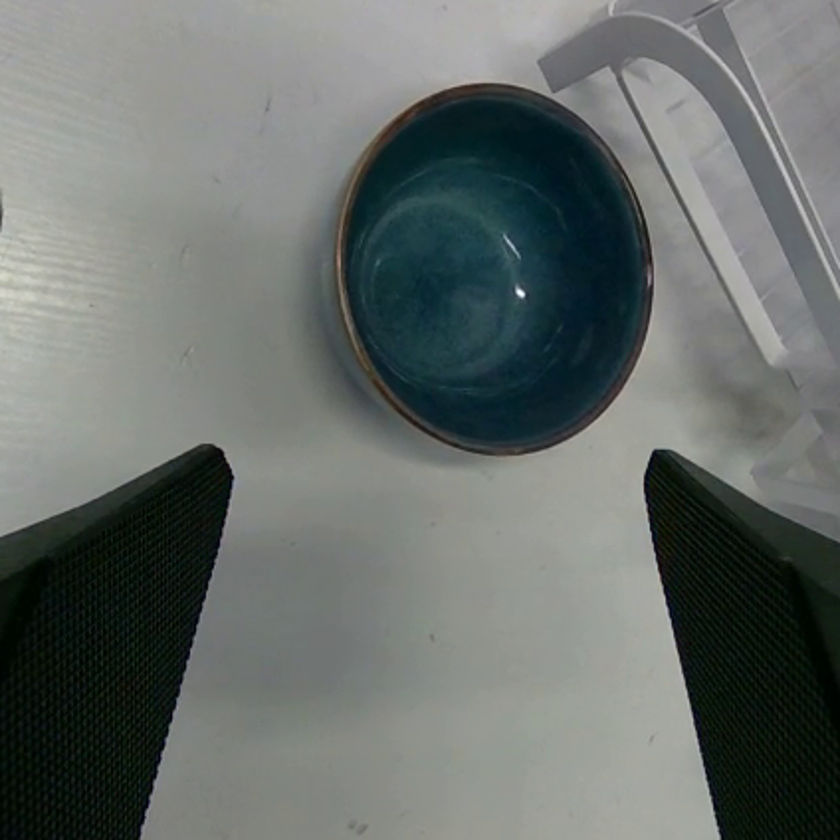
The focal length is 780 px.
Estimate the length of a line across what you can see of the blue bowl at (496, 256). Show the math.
Real span ≈ 13.8 cm
Edges: (493, 84), (493, 452)
Span in pixels = 452 - 84 = 368 px
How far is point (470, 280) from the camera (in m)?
0.350
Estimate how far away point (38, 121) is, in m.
0.274
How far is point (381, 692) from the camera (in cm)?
33.4
